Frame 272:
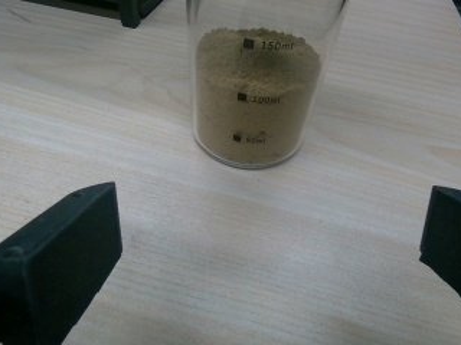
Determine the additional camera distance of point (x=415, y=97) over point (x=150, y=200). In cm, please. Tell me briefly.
Around 6.7 cm, I think.
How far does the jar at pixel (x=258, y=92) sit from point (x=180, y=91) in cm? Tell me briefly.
That's roughly 8.1 cm.
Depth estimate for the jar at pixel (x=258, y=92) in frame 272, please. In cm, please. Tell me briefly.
Close to 12.2 cm.
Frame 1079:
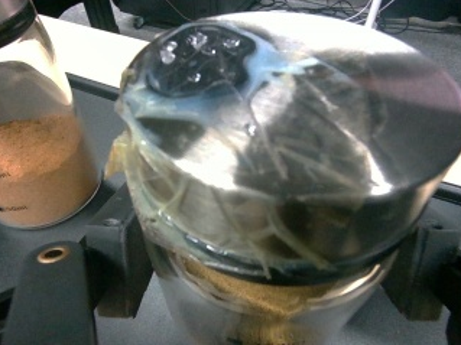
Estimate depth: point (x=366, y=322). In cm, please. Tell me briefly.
Somewhere near 12.9 cm.
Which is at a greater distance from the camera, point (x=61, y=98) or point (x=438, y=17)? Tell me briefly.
The farther one is point (x=438, y=17).
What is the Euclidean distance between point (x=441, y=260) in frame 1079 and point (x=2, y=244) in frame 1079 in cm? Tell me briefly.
I'd say 17.9 cm.
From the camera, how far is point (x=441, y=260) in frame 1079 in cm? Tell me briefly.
Approximately 7.3 cm.
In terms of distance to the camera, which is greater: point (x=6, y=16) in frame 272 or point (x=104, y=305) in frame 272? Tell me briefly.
The more distant is point (x=6, y=16) in frame 272.
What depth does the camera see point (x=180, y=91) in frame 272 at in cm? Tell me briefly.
Maybe 19.0 cm.
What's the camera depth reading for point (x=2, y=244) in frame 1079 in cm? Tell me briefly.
It's roughly 15.1 cm from the lens.
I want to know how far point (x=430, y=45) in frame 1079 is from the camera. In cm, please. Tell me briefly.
Somewhere near 162.3 cm.
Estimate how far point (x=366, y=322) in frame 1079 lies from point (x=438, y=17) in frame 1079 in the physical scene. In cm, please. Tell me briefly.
Around 208.8 cm.
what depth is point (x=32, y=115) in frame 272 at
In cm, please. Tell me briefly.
Depth: 16.7 cm.
